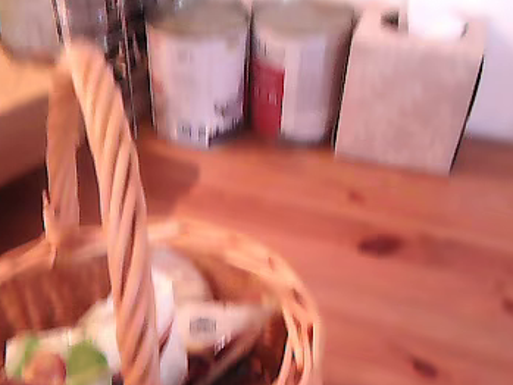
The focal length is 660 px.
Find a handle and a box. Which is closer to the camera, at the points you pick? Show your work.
Handle: pixel (83, 81), depth ≈ 22.8 cm
Box: pixel (410, 90), depth ≈ 59.1 cm
Compare the depths: 22.8 < 59.1
Closer to the camera: handle
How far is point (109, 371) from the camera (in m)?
0.29
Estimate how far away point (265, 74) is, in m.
0.64
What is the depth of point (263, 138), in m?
0.69
